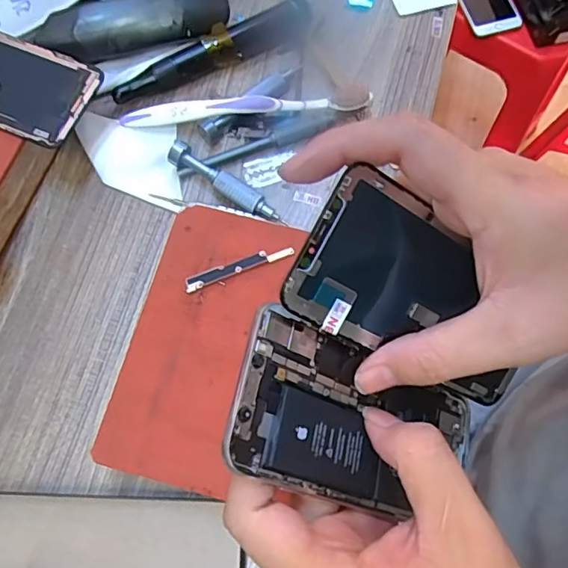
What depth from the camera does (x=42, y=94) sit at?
1.165 ft

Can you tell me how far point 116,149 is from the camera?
0.384 m

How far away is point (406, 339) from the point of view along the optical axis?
0.225m

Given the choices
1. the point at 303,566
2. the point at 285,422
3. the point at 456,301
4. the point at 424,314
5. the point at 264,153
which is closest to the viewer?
the point at 303,566

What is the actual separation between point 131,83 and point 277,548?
0.330m

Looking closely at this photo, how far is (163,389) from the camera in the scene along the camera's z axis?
11.79 inches

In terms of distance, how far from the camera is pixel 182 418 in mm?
294

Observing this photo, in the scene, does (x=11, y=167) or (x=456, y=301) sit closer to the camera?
(x=456, y=301)

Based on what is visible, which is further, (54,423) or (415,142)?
(54,423)

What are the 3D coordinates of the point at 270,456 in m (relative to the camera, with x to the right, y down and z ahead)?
(-0.005, 0.067, 0.206)

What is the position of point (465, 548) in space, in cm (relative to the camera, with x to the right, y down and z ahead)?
(6.6, 9.6, 19.2)

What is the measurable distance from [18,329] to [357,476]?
24.6 centimetres

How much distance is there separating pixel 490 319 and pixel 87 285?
26.3 centimetres

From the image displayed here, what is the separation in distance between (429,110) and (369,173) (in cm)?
22.5

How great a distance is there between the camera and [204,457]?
28.6 centimetres

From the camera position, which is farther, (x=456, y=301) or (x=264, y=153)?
(x=264, y=153)

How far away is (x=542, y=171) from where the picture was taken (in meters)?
0.200

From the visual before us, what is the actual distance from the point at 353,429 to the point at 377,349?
3.7 centimetres

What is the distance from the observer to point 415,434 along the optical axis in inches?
8.26

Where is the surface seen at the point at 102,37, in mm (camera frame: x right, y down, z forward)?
(-134, -182, 388)

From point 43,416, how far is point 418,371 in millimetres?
241

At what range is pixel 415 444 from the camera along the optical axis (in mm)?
207

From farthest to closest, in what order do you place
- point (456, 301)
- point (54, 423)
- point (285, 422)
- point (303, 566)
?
point (54, 423)
point (456, 301)
point (285, 422)
point (303, 566)
